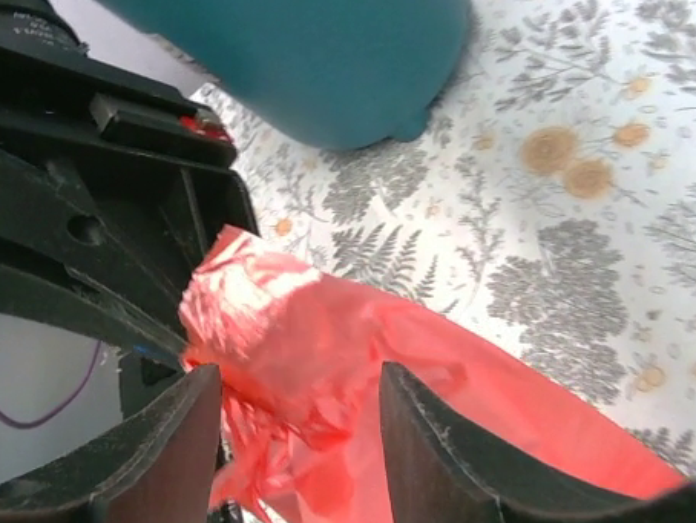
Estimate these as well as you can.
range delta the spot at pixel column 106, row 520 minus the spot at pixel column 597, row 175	-361 millimeters
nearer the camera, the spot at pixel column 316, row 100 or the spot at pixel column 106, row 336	The spot at pixel column 106, row 336
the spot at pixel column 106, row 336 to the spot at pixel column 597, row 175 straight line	359 millimeters
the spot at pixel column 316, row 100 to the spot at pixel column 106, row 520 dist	441 millimeters
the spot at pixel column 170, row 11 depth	380 millimeters
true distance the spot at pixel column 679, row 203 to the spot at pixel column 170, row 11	338 millimeters
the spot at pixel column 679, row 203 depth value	385 millimeters
